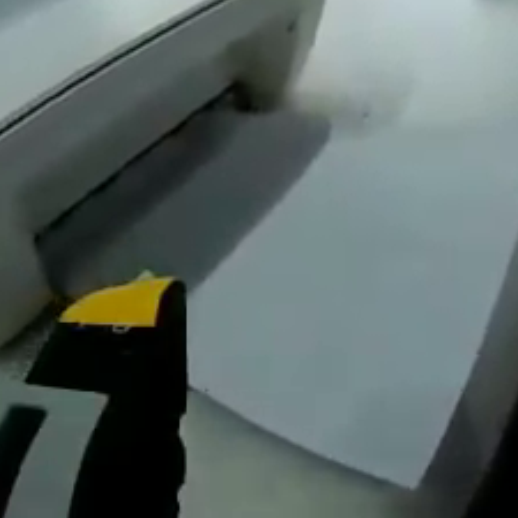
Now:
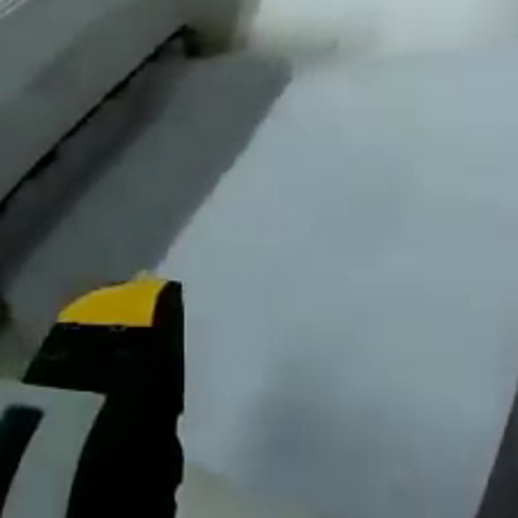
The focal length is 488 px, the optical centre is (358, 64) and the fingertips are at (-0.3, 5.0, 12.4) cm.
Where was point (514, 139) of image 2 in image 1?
[499, 207]
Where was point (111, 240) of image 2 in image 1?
[166, 254]
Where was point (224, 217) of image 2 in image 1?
[262, 248]
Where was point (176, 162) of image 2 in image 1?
[228, 197]
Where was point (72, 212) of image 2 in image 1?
[131, 227]
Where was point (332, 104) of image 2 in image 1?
[362, 164]
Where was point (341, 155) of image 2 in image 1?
[369, 202]
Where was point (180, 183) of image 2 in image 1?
[232, 214]
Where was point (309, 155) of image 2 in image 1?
[339, 206]
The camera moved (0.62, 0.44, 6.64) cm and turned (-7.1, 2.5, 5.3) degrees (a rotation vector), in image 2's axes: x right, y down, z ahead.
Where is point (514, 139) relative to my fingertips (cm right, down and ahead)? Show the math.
Same point in image 1: (499, 207)
Lens distortion: too large to triangulate
Estimated depth ≈ 17.3 cm
Right of the camera ≈ 5.8 cm
Down from the camera ≈ 2.8 cm
From the fingertips = (right, down, depth) − fingertips = (5.8, 2.8, 17.3) − (-0.3, 5.0, 12.4) = (6.1, -2.2, 4.9) cm
Is that point where the fingertips would close? no
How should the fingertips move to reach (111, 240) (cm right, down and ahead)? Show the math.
Same point in image 1: (166, 254)
Lens distortion: too large to triangulate
Estimated depth ≈ 21.6 cm
Right of the camera ≈ -12.7 cm
Down from the camera ≈ 9.1 cm
From the fingertips = (right, down, depth) − fingertips = (-12.7, 9.1, 21.6) − (-0.3, 5.0, 12.4) = (-12.4, 4.1, 9.2) cm
Is that point where the fingertips would close? no
